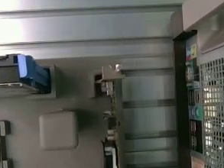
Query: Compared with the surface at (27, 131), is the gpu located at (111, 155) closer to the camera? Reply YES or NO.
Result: YES
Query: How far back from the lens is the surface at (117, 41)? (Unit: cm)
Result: ~39 cm
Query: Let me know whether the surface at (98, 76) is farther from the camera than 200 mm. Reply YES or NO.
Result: YES
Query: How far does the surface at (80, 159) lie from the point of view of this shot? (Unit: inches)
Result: ~14 in
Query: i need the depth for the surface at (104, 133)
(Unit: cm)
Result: ~37 cm
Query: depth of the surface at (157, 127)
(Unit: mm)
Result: ~383 mm
